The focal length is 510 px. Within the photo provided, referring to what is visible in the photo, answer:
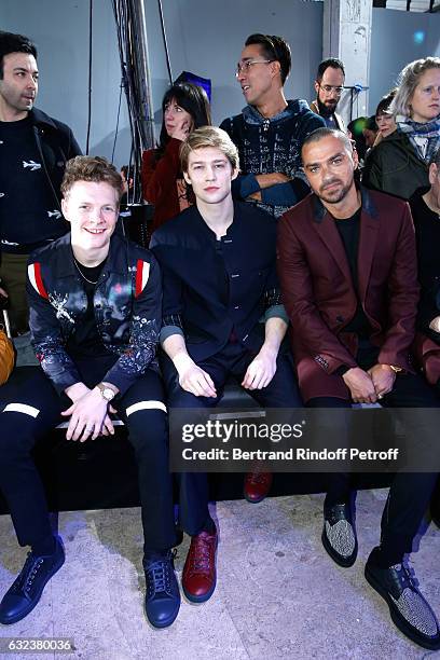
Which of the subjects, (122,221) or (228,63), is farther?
(228,63)

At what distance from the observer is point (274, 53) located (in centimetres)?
262

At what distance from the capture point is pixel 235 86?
7062 mm

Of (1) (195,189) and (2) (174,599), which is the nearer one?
(2) (174,599)

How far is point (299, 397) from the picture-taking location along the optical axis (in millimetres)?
2152

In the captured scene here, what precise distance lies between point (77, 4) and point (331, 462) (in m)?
6.48

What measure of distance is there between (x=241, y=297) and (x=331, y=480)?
87 cm

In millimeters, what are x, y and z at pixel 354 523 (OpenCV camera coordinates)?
(585, 844, 2229)

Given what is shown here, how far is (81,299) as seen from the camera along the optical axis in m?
2.08

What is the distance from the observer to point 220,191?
2141 mm

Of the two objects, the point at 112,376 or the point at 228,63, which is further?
the point at 228,63

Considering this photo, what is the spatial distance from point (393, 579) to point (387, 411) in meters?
0.64

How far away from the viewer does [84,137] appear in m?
6.70

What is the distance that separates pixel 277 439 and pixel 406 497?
580 mm

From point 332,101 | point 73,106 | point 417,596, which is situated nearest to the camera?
point 417,596

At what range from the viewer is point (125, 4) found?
129 inches

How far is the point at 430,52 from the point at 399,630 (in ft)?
29.4

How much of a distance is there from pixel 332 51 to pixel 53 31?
12.4 ft

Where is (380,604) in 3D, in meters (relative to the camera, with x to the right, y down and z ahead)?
(0.58, 0.99, 1.85)

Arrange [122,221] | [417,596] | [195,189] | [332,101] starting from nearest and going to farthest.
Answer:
[417,596], [195,189], [122,221], [332,101]

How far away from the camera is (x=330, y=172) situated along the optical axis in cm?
215

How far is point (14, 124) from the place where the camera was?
269 cm

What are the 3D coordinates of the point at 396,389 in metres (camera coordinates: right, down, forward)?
(0.73, 0.25, 2.10)
